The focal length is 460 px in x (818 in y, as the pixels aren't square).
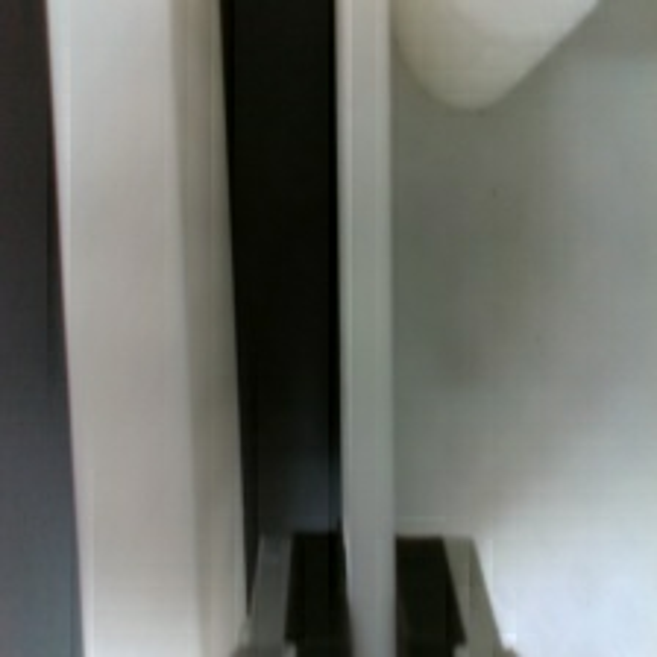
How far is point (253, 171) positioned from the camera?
106 millimetres

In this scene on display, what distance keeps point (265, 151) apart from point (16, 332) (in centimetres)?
6.3

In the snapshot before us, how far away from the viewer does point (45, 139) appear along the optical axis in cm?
10.6

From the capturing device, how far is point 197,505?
0.262 feet

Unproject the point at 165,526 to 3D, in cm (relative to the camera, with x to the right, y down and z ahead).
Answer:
(-2.9, 2.0, 8.0)

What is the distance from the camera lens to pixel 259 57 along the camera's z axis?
105mm

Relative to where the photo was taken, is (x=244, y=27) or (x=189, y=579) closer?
(x=189, y=579)

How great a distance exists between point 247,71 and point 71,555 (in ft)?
0.25

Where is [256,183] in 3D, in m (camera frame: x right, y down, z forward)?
(-0.018, -0.018, 0.106)

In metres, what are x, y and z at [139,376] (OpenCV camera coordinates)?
(-0.033, 0.005, 0.079)

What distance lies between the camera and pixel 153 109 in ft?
0.25

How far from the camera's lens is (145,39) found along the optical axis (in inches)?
2.99

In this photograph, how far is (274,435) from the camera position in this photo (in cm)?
10.8

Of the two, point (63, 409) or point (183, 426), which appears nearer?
point (183, 426)

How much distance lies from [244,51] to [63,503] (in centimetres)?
7.3

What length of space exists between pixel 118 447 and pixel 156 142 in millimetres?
30

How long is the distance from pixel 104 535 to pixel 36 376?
44 millimetres

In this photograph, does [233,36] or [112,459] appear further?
[233,36]

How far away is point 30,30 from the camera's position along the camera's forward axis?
0.346ft

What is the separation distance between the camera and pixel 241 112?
4.15 inches
